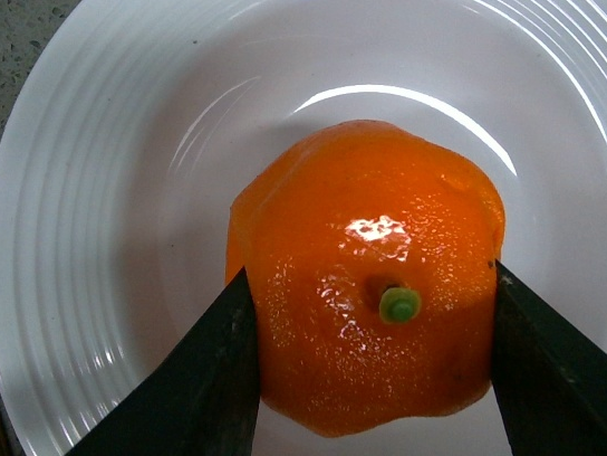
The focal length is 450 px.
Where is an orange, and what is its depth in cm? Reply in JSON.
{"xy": [366, 210], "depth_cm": 8.1}
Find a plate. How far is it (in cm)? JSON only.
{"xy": [237, 37], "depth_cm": 13.2}
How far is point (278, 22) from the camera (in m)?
0.137
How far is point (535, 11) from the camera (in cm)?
15.0
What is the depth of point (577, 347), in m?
0.071
